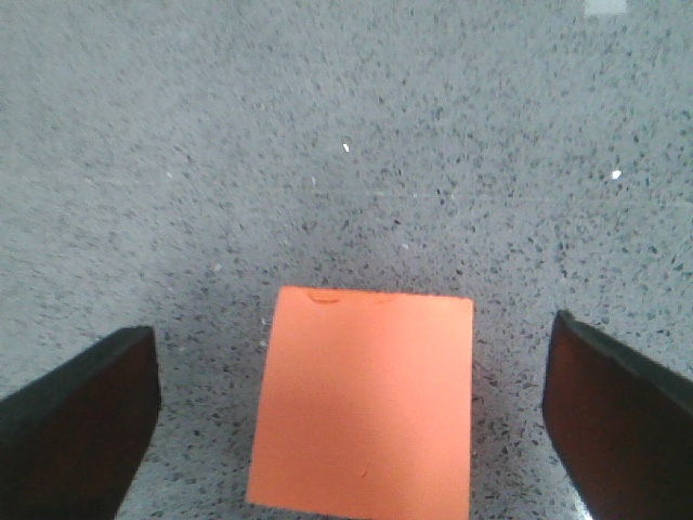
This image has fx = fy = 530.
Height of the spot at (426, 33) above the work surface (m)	0.00
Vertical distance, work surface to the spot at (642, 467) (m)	0.13
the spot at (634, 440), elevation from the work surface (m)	0.13
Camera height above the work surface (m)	0.21
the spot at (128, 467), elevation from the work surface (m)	0.13
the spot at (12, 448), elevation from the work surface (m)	0.16
